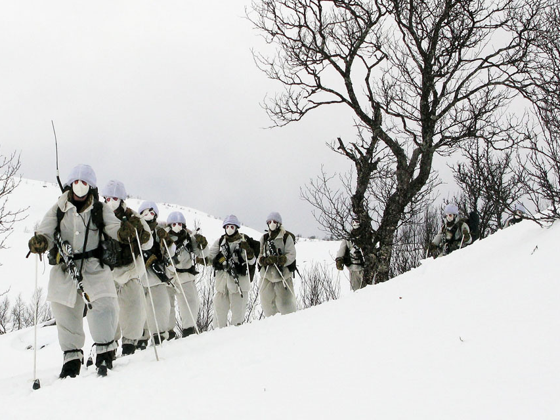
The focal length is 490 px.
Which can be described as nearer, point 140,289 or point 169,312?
point 140,289

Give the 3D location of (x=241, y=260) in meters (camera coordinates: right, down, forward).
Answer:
(-0.68, 0.89, 8.71)

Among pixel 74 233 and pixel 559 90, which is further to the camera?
pixel 559 90

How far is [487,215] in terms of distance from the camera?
44.7 ft

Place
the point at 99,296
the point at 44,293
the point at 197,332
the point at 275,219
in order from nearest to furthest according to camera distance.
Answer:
the point at 99,296 → the point at 197,332 → the point at 275,219 → the point at 44,293

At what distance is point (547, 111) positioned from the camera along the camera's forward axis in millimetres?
5508

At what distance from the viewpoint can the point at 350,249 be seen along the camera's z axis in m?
11.2

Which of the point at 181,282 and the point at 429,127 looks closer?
the point at 181,282

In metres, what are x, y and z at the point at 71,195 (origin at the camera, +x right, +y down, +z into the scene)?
(-2.01, -0.14, 4.78)

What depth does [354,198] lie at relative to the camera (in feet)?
35.3

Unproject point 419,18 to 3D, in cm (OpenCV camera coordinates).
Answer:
(293, -404, 1027)

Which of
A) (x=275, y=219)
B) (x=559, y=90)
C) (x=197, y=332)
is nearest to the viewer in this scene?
(x=559, y=90)

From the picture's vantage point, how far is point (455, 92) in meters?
10.5

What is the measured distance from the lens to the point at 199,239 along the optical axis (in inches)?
336

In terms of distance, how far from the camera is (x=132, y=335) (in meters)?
6.37

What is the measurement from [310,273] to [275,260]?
45.1 ft

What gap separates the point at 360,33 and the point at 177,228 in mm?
5952

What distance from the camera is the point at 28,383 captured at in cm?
433

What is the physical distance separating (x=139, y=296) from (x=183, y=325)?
1.69m

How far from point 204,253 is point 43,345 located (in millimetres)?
9078

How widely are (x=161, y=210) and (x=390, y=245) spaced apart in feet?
203

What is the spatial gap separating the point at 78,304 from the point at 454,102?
28.1 ft

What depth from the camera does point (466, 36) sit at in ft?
33.1
